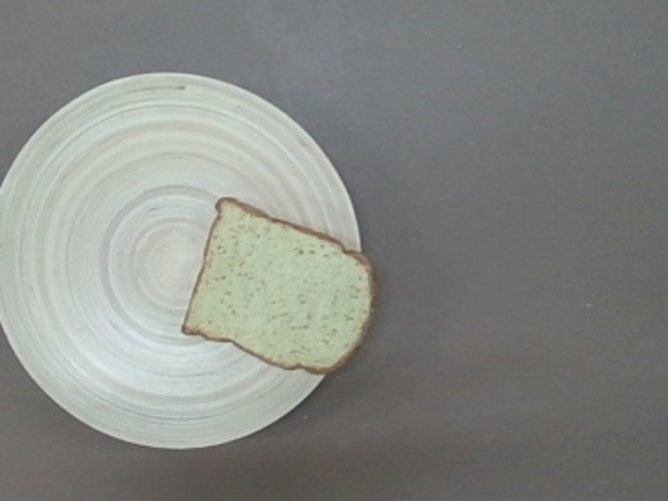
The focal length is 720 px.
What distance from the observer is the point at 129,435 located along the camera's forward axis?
1.854ft

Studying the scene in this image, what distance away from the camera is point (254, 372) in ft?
1.899

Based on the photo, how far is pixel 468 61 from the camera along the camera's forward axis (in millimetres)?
595

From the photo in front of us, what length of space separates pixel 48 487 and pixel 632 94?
589 mm

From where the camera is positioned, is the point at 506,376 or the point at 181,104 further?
the point at 506,376

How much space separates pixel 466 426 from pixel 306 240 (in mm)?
219

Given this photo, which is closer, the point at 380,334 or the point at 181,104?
the point at 181,104

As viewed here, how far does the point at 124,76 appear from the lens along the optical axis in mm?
581

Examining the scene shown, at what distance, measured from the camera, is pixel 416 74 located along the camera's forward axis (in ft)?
1.946

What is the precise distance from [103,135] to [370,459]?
0.351 meters

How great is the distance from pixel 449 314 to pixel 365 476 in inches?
6.25

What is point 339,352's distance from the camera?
0.547 meters

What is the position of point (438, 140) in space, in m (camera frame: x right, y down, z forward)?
(0.082, -0.086, 0.598)

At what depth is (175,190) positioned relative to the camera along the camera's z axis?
0.577 metres

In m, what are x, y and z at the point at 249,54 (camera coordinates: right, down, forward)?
(-0.069, -0.155, 0.585)

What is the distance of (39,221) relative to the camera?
1.836ft

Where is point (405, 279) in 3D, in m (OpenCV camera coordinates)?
(0.058, 0.025, 0.605)

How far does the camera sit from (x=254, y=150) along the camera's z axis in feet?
1.848

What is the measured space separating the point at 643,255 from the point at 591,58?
0.162 m

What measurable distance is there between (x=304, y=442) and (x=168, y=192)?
24.3cm
